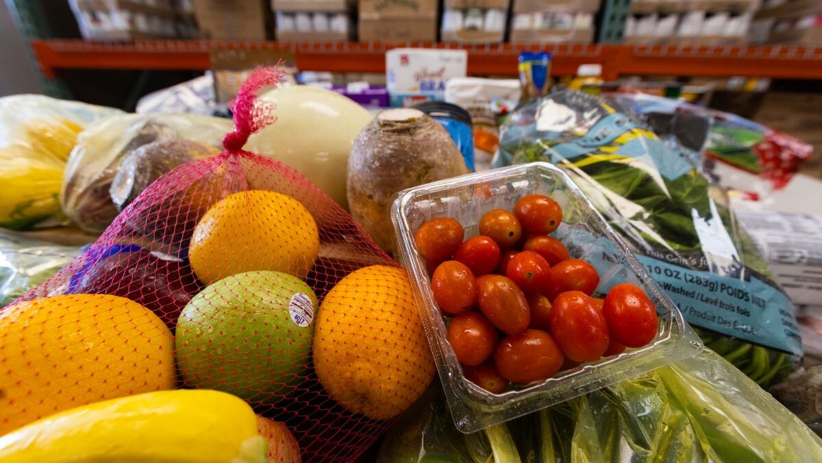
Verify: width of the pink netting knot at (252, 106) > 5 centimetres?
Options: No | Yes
No
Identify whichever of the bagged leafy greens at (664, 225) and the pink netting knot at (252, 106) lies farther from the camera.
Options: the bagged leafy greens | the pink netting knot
the bagged leafy greens
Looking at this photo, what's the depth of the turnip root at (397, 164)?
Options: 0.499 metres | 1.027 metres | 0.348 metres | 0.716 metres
0.348 metres
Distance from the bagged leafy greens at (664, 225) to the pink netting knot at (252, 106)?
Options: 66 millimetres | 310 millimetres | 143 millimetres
310 millimetres
